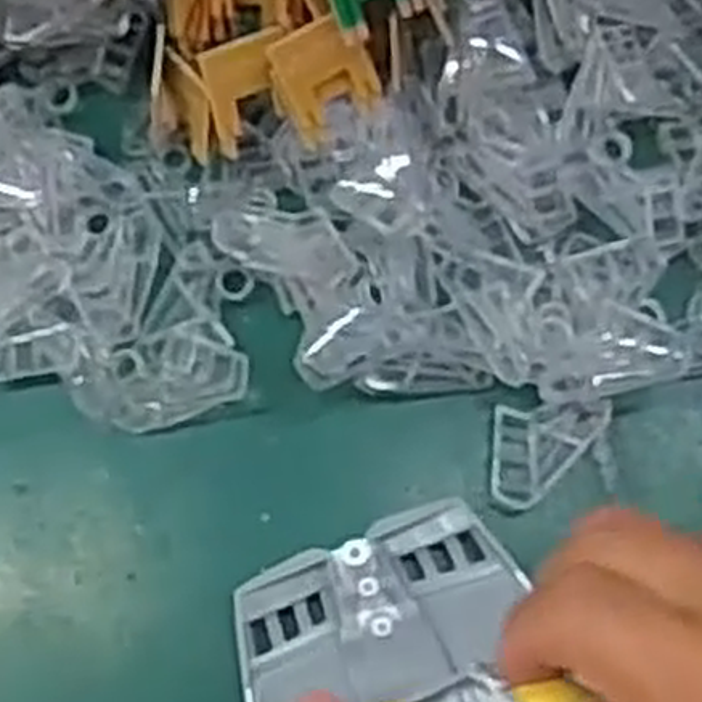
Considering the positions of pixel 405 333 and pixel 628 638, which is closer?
pixel 628 638

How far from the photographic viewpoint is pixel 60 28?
1.153 ft

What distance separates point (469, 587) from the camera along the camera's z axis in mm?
343

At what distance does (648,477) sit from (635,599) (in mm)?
109

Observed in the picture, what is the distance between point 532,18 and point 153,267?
0.437 feet

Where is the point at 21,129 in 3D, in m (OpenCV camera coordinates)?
(-0.093, -0.063, 0.359)

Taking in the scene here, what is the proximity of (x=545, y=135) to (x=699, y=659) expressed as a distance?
173 mm

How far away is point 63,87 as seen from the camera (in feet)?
1.230

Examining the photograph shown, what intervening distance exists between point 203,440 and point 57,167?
0.286ft

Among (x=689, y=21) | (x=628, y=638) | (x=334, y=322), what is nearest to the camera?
(x=628, y=638)

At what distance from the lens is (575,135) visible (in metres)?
0.367

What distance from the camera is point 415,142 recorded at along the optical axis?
36.3 centimetres

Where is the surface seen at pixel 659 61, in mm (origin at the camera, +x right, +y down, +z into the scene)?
(90, -85, 375)

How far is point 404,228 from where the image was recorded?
0.355 meters

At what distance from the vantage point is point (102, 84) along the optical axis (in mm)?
379

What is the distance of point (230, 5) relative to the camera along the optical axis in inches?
13.71

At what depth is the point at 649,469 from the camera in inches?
14.16

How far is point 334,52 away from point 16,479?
0.480 ft

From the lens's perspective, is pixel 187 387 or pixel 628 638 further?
pixel 187 387

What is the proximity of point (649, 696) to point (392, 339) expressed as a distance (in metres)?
0.136

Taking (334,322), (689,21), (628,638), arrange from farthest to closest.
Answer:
(689,21), (334,322), (628,638)

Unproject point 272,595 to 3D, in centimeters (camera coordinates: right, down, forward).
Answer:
(-2.1, 6.4, 33.9)

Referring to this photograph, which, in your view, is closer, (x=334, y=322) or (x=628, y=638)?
(x=628, y=638)
